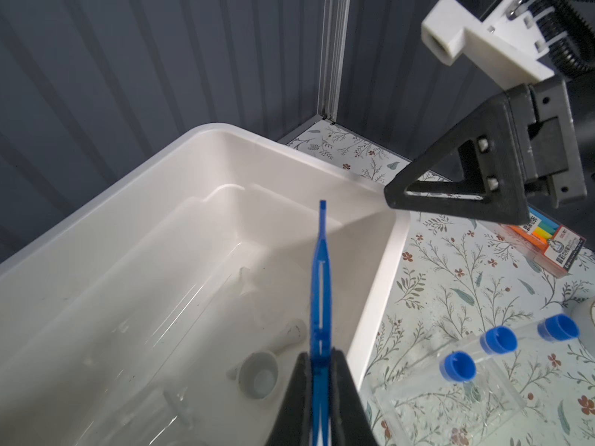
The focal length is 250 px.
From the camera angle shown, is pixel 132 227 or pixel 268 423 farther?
pixel 268 423

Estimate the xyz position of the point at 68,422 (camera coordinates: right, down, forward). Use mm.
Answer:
(-212, 174, 255)

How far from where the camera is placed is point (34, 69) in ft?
0.847

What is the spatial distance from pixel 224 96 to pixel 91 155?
20.0cm

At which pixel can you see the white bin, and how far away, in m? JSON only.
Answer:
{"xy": [278, 149], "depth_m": 0.256}

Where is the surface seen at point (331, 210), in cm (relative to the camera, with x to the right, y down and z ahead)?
(3.7, -1.3, 26.3)

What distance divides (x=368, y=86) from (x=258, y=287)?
0.476 m

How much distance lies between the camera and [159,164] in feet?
0.807

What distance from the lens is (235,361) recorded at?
29.9 centimetres

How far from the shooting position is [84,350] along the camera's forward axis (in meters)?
0.241

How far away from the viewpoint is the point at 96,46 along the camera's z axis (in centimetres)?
28.1

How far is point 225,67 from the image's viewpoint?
0.400 meters

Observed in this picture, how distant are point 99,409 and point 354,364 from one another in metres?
0.291

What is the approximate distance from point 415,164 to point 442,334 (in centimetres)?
25.8

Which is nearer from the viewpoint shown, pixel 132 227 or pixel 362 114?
pixel 132 227

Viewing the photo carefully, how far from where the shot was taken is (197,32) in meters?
0.346

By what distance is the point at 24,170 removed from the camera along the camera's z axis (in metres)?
0.290

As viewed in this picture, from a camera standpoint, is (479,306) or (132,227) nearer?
(132,227)
